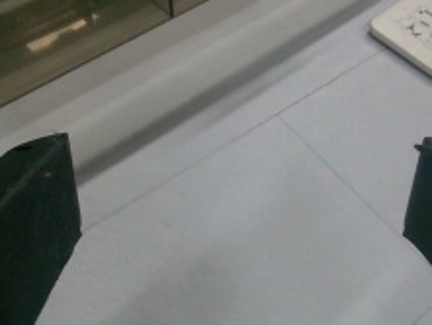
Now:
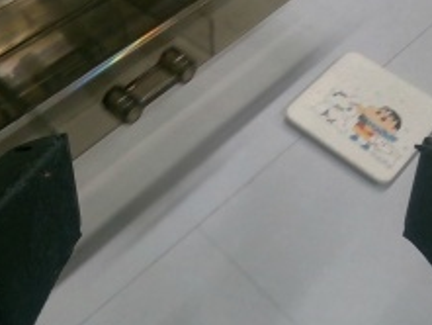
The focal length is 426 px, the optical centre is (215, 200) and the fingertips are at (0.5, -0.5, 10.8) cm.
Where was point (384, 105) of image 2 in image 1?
out of view
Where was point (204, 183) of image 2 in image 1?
[287, 77]
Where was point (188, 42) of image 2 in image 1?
out of view
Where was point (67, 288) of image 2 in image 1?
[145, 154]
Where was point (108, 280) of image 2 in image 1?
[186, 152]
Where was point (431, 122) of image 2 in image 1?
out of view
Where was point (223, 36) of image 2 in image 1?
out of view
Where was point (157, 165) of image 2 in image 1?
[239, 59]
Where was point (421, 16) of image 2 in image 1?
out of view
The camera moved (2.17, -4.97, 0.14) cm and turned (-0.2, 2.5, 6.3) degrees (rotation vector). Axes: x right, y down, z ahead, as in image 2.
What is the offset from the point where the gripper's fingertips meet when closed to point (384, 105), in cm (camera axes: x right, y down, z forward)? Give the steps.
Same point in image 1: out of view, so can't triangulate
Depth by eye ≈ 20.2 cm
Right of the camera = (x - centre x) × depth / focal length = (384 - 215) × 20.2 / 426 = 8.0 cm
Down from the camera = (y - centre y) × depth / focal length = (105 - 200) × 20.2 / 426 = -4.5 cm
From the fingertips = (right, down, depth) - fingertips = (8.0, -4.5, 20.2) - (0.5, -0.5, 10.8) = (7.5, -4.0, 9.4) cm
Would closing now pinch that exact spot? no
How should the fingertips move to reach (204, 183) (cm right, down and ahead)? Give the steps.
Same point in image 1: (287, 77)
Lens distortion: small
Without the rotation = (287, 77) rotated by (0.2, -2.5, -6.3) degrees = (254, 70)
Shift in y = 70 - 183 = -113 px
Pixels from centre = 70 - 200 = -130 px
Depth = (focal length × move down - pixels from centre × move ahead) / shift = (426 × (-4.97) - (-130) × 0.14) / (-113) = (-2117.22 - (-18.2)) / (-113) = -2099.02 / (-113) = 18.6 cm
Right of the camera = (x - centre x) × depth / focal length = (204 - 215) × 18.6 / 426 = -0.5 cm
Down from the camera = (y - centre y) × depth / focal length = (183 - 200) × 18.6 / 426 = -0.7 cm
From the fingertips = (right, down, depth) - fingertips = (-0.5, -0.7, 18.6) - (0.5, -0.5, 10.8) = (-1.0, -0.2, 7.8) cm
Would closing now pinch that exact spot? no
